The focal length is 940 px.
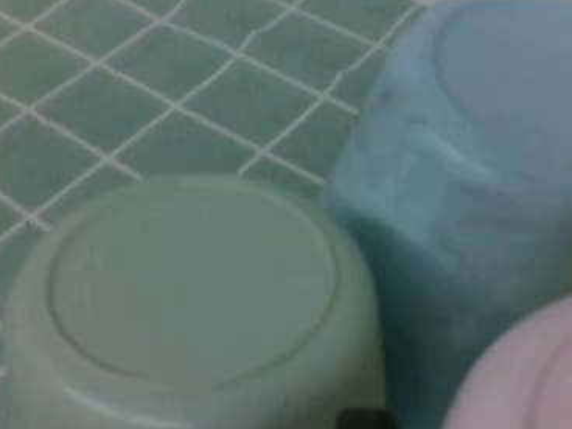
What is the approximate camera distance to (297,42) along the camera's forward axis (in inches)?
15.80

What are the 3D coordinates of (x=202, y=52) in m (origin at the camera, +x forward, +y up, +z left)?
(0.396, 0.069, 0.035)

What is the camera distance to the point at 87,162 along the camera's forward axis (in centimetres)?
34.8

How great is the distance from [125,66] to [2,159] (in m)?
0.068

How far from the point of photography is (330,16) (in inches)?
16.32

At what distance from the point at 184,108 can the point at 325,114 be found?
5.6cm

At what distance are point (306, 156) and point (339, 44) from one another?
0.070m

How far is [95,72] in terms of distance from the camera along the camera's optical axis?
1.260 feet

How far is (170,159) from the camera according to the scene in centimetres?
35.1

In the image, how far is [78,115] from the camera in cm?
36.6

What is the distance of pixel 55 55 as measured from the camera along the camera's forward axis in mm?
392

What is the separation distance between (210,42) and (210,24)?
0.013 m

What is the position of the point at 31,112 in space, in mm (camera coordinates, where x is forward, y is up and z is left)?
(367, 40, 99)

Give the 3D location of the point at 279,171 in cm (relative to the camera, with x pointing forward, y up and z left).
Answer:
(34.8, 1.6, 0.3)

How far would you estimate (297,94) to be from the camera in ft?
1.241

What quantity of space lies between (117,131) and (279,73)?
0.072 meters

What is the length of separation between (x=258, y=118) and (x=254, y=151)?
0.019 metres

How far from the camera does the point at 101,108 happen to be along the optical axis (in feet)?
1.211
